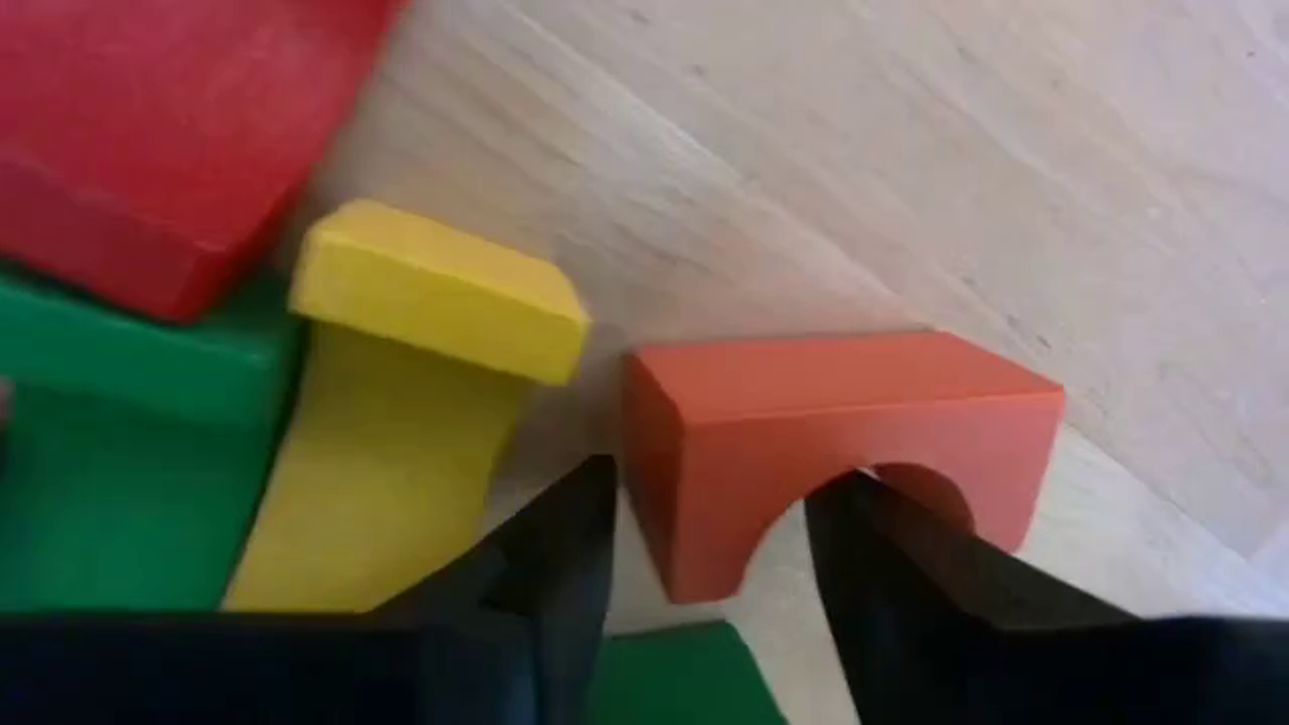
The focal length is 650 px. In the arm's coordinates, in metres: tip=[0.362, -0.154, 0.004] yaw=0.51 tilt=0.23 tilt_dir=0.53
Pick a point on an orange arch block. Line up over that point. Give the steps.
Orange arch block: pixel (836, 454)
Where the gripper would land: (709, 476)
Error right in the image ≈ 0.011 m
Error up in the image ≈ 0.013 m
Image right, in the arm's axes = (cos(yaw), sin(yaw)) = (cos(0.51), sin(0.51)) = (0.873, 0.488)
Image up, in the arm's axes = (-sin(yaw), cos(yaw)) = (-0.488, 0.873)
Move = error right × image right + error up × image up = 0.011 × (0.873, 0.488) + 0.013 × (-0.488, 0.873) = (0.003, 0.017) m
New position = tip + move = (0.362, -0.154) + (0.003, 0.017) = (0.365, -0.137) m
Length of the move = √(0.003² + 0.017²) = 0.017 m
Lined up before moving (within 0.02 m)? 0.017 < 0.02, so yes
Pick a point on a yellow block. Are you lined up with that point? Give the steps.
Yellow block: pixel (401, 423)
Where the gripper would land: (709, 476)
Error right in the image ≈ -0.044 m
Error up in the image ≈ 0.021 m
Image right, in the arm's axes = (cos(yaw), sin(yaw)) = (cos(0.51), sin(0.51)) = (0.873, 0.488)
Image up, in the arm's axes = (-sin(yaw), cos(yaw)) = (-0.488, 0.873)
Move = error right × image right + error up × image up = -0.044 × (0.873, 0.488) + 0.021 × (-0.488, 0.873) = (-0.049, -0.003) m
New position = tip + move = (0.362, -0.154) + (-0.049, -0.003) = (0.313, -0.157) m
Length of the move = √((-0.049)² + (-0.003)²) = 0.049 m
Lined up (within 0.02 m)? 0.049 ≥ 0.02, so no
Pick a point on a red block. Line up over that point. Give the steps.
Red block: pixel (182, 141)
Where the gripper would land: (709, 476)
Error right in the image ≈ -0.060 m
Error up in the image ≈ 0.054 m
Image right, in the arm's axes = (cos(yaw), sin(yaw)) = (cos(0.51), sin(0.51)) = (0.873, 0.488)
Image up, in the arm's axes = (-sin(yaw), cos(yaw)) = (-0.488, 0.873)
Move = error right × image right + error up × image up = -0.060 × (0.873, 0.488) + 0.054 × (-0.488, 0.873) = (-0.079, 0.018) m
New position = tip + move = (0.362, -0.154) + (-0.079, 0.018) = (0.283, -0.136) m
Length of the move = √((-0.079)² + 0.018²) = 0.081 m
Lined up before moving (within 0.02 m)? 0.081 ≥ 0.02, so no
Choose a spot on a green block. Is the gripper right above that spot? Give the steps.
Green block: pixel (101, 444)
Where the gripper would land: (709, 476)
Error right in the image ≈ -0.077 m
Error up in the image ≈ 0.022 m
Image right, in the arm's axes = (cos(yaw), sin(yaw)) = (cos(0.51), sin(0.51)) = (0.873, 0.488)
Image up, in the arm's axes = (-sin(yaw), cos(yaw)) = (-0.488, 0.873)
Move = error right × image right + error up × image up = -0.077 × (0.873, 0.488) + 0.022 × (-0.488, 0.873) = (-0.078, -0.018) m
New position = tip + move = (0.362, -0.154) + (-0.078, -0.018) = (0.284, -0.172) m
Length of the move = √((-0.078)² + (-0.018)²) = 0.080 m
Lined up (within 0.02 m)? 0.080 ≥ 0.02, so no
